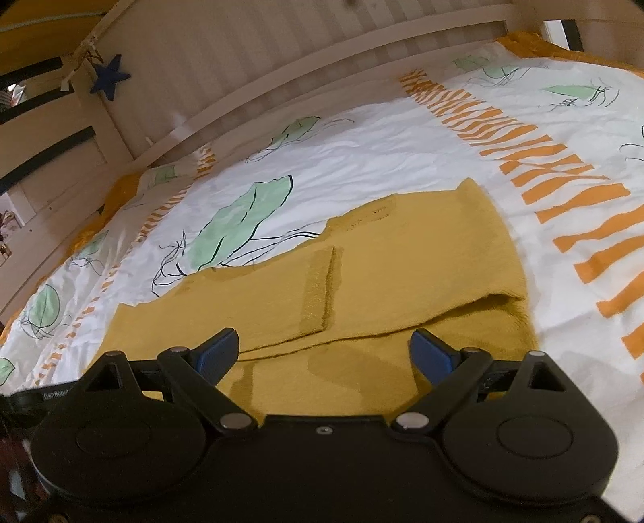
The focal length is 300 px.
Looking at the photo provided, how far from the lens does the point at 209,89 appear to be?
1.006 m

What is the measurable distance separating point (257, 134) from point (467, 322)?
1.048m

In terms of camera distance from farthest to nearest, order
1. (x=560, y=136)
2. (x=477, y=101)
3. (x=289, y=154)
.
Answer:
(x=289, y=154) → (x=477, y=101) → (x=560, y=136)

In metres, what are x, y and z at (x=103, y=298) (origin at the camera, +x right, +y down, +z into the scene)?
(-0.465, 0.071, 0.500)

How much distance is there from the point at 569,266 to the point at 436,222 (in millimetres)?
105

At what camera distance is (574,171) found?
0.186m

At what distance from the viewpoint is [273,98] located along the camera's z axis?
1.015 metres

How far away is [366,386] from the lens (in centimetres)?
13.9

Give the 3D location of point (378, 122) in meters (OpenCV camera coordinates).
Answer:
(0.105, -0.283, 0.545)

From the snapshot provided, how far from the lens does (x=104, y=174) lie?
3.401ft

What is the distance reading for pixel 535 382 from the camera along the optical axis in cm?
7.2

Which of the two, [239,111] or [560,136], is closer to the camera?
[560,136]

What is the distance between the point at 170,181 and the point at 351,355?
1.130 metres

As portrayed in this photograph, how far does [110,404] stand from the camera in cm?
5.2

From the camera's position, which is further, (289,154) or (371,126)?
(289,154)

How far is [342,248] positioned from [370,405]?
138mm

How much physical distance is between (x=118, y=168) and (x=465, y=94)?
4.619 feet

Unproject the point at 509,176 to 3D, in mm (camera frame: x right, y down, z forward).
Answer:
(162, -77, 221)

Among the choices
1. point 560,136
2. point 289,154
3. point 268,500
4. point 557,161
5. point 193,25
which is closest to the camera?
point 268,500

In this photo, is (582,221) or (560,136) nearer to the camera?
(582,221)

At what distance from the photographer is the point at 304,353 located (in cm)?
17.2

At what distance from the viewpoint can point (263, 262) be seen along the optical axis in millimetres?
299

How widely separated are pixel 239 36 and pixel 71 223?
0.972 m
